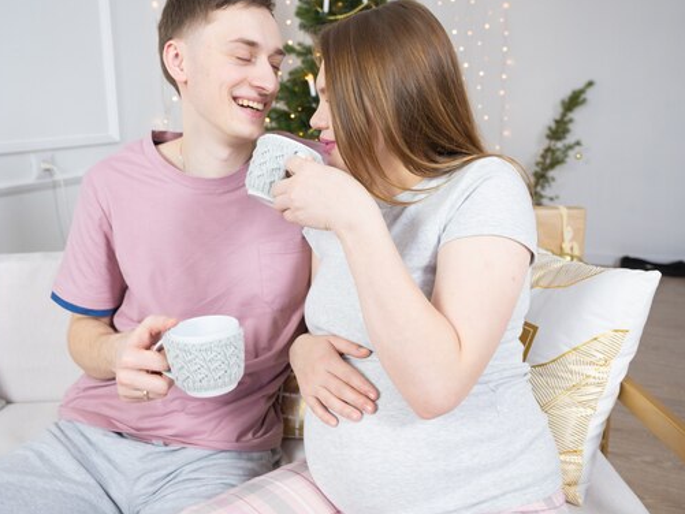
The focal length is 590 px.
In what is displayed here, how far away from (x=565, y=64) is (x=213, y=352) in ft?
14.4

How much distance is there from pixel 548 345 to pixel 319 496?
0.53m

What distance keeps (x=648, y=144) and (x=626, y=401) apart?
3.79 m

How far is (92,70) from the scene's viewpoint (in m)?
2.51

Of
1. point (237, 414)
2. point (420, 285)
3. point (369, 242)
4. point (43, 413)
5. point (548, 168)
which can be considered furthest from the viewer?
point (548, 168)

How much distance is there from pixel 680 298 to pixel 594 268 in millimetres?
3112

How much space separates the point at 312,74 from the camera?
264 cm

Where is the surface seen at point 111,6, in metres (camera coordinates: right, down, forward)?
(-1.03, -1.12, 2.59)

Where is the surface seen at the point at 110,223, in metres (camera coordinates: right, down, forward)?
(-0.50, -0.07, 1.25)

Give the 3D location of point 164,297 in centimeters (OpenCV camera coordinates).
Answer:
(-37, 8, 123)

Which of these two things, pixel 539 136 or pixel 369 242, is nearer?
pixel 369 242

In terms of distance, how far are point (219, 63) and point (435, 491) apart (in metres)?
0.90

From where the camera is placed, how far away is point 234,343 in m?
0.81

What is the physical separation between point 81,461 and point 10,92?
5.04ft

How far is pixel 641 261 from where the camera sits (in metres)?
4.42

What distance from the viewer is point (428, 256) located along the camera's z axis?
865mm

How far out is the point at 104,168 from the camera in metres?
1.26

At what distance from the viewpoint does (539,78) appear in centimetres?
452

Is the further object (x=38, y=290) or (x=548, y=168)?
(x=548, y=168)

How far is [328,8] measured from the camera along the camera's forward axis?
2.60 metres

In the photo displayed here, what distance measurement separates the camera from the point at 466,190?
83cm

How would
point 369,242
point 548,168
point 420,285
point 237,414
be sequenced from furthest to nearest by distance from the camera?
point 548,168 > point 237,414 > point 420,285 > point 369,242

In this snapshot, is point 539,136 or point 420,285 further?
point 539,136
